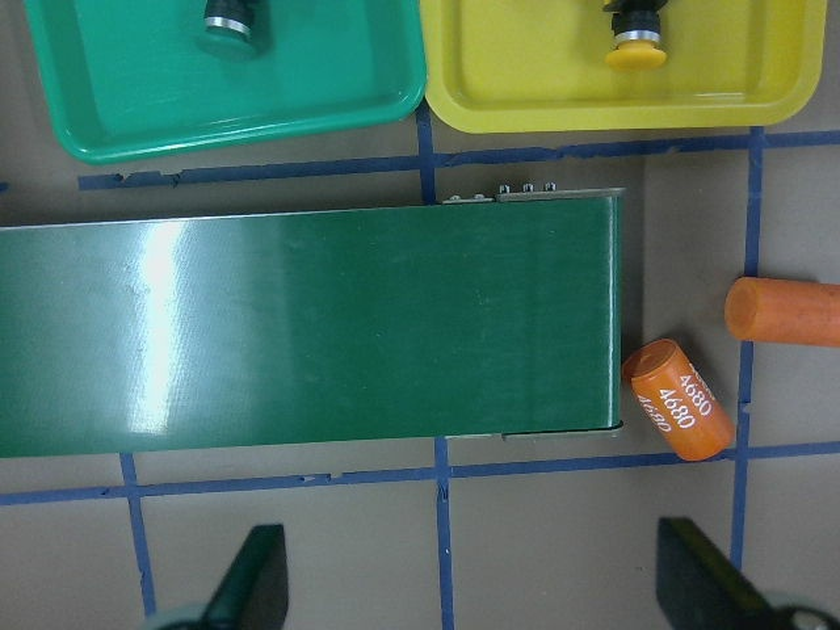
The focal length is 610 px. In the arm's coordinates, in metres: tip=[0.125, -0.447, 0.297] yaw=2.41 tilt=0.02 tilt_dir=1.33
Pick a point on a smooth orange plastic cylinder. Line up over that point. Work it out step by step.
Smooth orange plastic cylinder: pixel (670, 387)
Going straight down, the gripper lands at: (439, 360)
Gap right in the picture ≈ 0.160 m
Gap up in the picture ≈ -0.030 m
Picture right, in the arm's axes = (cos(yaw), sin(yaw)) = (cos(2.41), sin(2.41)) = (-0.744, 0.668)
Picture up, in the arm's axes = (-sin(yaw), cos(yaw)) = (-0.668, -0.744)
Move = gap right · picture right + gap up · picture up = 0.160 · (-0.744, 0.668) + (-0.030) · (-0.668, -0.744) = (-0.099, 0.129) m
Target = tip + move = (0.125, -0.447) + (-0.099, 0.129) = (0.026, -0.318) m
Length of the move = √((-0.099)² + 0.129²) = 0.163 m
Lined up before the move (within 0.02 m)? 0.163 ≥ 0.02, so no
